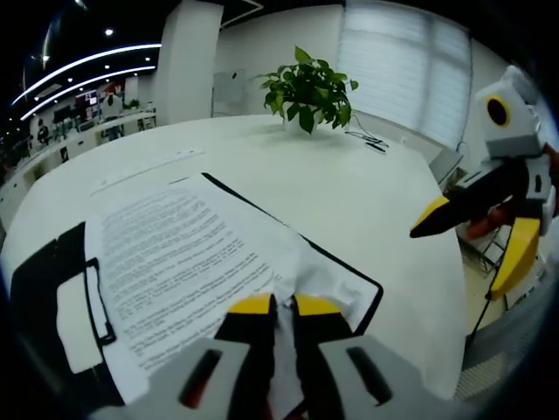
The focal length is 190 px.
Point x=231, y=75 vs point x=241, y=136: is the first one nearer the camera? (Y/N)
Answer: N
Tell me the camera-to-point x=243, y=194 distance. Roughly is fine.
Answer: about 260 millimetres
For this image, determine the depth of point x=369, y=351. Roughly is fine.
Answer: about 46 millimetres
